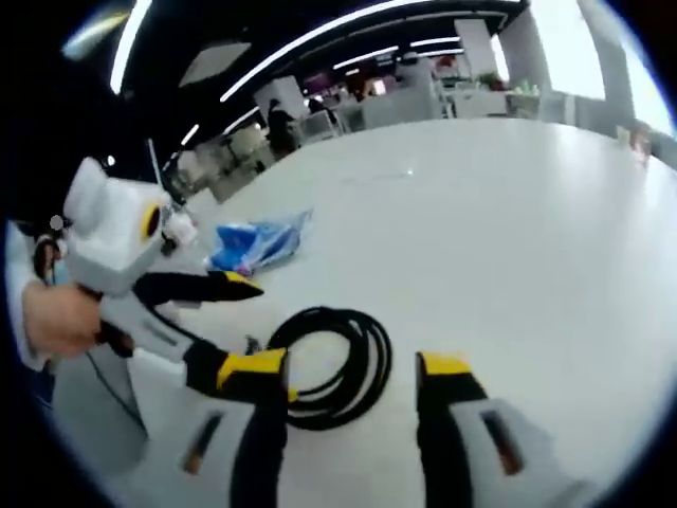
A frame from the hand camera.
Operator: Which is closest to the camera between the surface at (522, 254) and the surface at (339, 200)?
Robot: surface at (522, 254)
Operator: Report the depth value at the surface at (398, 113). (in mm)
Robot: 1079
Operator: Answer this for the image: the surface at (483, 121) closer to the camera than the surface at (250, 305)?
Robot: no
